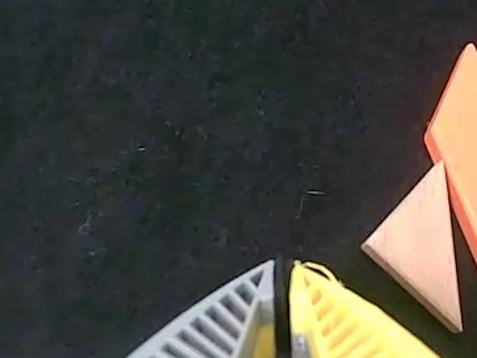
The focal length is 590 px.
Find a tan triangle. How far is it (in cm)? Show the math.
Location: (410, 244)
Opposite edges: (369, 256), (453, 246)
Size in the image = √((453 - 369)² + (256 - 246)²) = 85 px
Real size ≈ 2.3 cm
Distance = focal length × real size / size in the image = 590 × 2.3 / 85 = 16.0 cm
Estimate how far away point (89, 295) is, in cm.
15.5
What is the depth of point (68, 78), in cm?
17.3
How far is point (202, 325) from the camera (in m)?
0.11
